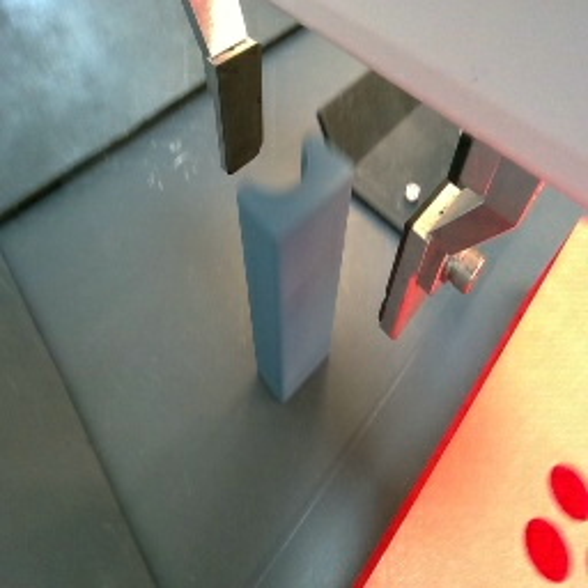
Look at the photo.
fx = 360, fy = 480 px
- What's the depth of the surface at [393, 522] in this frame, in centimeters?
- 15 cm
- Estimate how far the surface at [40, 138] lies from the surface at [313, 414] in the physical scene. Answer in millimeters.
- 244 mm
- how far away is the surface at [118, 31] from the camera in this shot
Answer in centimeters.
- 28 cm
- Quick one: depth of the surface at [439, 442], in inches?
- 7 in
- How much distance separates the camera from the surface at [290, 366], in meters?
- 0.18 m
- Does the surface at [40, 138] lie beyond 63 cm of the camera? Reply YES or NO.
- NO
